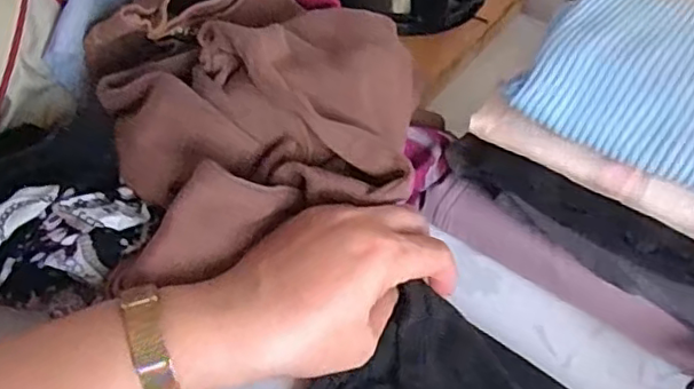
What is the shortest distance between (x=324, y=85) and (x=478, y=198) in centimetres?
11.4

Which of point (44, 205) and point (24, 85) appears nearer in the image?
point (44, 205)

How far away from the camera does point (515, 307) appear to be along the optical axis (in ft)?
1.36

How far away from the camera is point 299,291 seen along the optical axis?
0.30 m

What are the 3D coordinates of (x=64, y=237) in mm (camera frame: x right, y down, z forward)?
(-138, 21, 329)

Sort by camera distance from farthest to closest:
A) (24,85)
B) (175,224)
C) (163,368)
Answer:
1. (24,85)
2. (175,224)
3. (163,368)

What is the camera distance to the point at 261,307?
0.30 m

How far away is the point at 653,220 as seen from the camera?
14.07 inches

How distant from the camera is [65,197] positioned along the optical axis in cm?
33.7

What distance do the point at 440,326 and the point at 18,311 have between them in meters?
0.22

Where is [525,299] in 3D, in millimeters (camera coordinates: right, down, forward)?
(103, 61, 420)

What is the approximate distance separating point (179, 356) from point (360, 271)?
8.7 cm

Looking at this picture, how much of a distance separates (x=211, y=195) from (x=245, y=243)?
3.2 cm

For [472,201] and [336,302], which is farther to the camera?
[472,201]

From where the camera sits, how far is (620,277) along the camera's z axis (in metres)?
0.37

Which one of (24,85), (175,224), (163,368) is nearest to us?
(163,368)

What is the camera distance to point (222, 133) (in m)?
0.36

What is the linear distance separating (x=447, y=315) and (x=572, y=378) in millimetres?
76

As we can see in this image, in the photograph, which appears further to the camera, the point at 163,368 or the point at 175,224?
the point at 175,224

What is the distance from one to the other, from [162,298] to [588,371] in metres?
0.23

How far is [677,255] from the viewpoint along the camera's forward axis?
14.00 inches

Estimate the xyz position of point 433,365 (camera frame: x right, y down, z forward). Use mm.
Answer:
(43, 87, 364)

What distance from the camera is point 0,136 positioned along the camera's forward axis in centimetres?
39.3
